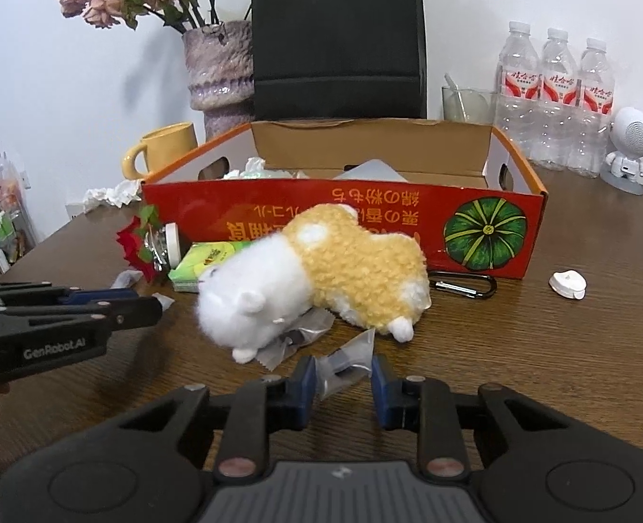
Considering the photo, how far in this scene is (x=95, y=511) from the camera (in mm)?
36

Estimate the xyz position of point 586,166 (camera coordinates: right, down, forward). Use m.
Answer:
(0.417, -0.158, 0.433)

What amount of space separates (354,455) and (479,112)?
1.577 feet

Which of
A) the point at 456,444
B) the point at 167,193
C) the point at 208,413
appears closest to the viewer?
the point at 456,444

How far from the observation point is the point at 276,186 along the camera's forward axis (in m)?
0.249

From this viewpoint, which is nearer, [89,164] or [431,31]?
[431,31]

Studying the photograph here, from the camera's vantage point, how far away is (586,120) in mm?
386

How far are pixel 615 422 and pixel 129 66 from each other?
1.015 metres

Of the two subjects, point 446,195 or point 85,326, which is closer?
point 85,326

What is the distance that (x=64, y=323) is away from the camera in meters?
0.121

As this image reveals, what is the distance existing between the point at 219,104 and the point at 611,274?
0.579 meters

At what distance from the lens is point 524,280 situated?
23.9cm

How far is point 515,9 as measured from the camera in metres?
0.380

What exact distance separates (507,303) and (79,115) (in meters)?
1.153

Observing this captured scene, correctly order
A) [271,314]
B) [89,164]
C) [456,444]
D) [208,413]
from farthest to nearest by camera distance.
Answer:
[89,164]
[271,314]
[208,413]
[456,444]

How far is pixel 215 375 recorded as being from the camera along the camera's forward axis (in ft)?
0.631

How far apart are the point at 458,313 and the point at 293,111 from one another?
1.339ft

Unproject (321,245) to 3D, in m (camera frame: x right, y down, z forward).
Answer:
(0.000, -0.009, 0.203)

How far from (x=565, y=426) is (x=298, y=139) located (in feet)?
1.491

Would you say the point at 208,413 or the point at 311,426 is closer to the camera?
the point at 208,413

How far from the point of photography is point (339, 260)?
19.6 cm

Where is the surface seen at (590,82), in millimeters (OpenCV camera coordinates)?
(382, -269, 354)

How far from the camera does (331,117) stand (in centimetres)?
49.1
